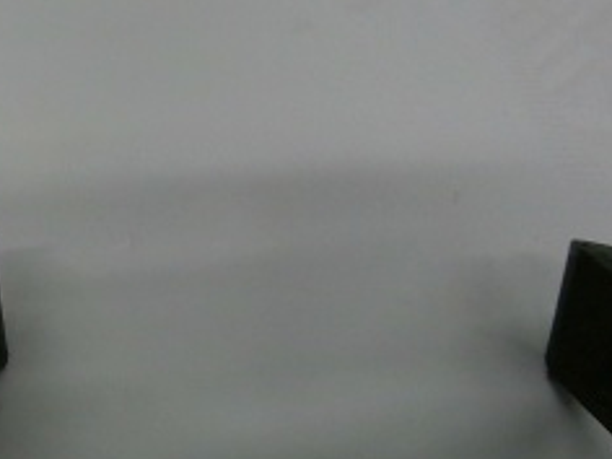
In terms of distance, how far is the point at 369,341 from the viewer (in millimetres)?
110

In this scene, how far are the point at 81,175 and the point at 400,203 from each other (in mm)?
69

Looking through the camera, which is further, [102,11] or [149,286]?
[102,11]

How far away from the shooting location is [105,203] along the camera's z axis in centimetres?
11.6

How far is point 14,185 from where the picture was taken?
115 millimetres

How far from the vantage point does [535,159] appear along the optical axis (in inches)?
5.16

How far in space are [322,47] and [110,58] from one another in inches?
2.06

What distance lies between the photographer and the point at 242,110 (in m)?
0.129

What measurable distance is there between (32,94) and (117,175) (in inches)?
1.25

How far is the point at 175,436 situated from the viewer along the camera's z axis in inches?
3.88

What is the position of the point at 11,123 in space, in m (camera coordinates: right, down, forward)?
(-0.068, -0.025, 0.122)

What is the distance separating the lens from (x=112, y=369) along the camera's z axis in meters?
0.102

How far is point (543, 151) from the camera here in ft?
0.434

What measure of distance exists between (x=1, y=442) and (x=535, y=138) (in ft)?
0.415

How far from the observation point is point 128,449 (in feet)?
0.317

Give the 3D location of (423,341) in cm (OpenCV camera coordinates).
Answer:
(2.2, 2.1, 11.1)

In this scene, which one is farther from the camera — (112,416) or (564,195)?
(564,195)

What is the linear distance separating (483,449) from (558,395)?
16mm

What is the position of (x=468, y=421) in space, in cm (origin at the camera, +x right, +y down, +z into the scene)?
(2.8, 3.4, 10.6)

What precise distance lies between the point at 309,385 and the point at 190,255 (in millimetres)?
35

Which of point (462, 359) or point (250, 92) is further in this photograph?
point (250, 92)
